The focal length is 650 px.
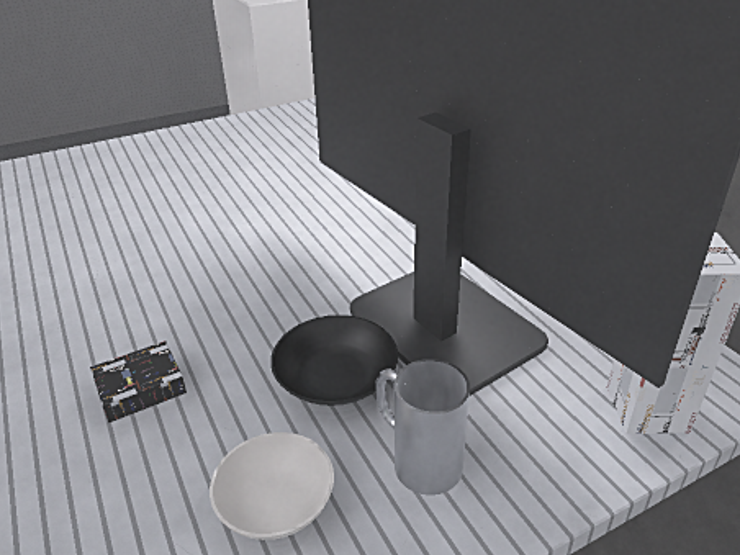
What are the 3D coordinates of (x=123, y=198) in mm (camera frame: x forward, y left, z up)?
(1123, 425, 135)

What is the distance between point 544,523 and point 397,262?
0.443 m

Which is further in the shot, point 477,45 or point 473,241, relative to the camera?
point 473,241

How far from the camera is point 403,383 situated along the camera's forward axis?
24.27 inches

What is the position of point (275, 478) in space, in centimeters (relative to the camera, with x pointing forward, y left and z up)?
(64.5, 9.3, -19.9)

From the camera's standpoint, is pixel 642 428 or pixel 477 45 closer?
pixel 477 45

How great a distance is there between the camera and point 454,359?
767mm

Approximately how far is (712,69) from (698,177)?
0.077 meters

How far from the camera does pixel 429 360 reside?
0.616 metres

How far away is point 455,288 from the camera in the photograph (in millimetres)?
759

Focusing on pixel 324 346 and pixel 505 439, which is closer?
pixel 505 439

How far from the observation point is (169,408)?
0.730 m

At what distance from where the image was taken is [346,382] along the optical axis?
29.51 inches

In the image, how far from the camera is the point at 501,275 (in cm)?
69.2

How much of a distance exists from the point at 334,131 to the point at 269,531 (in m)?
0.514

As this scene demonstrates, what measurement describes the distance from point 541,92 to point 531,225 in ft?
0.427

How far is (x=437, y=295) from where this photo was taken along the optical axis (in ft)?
2.497
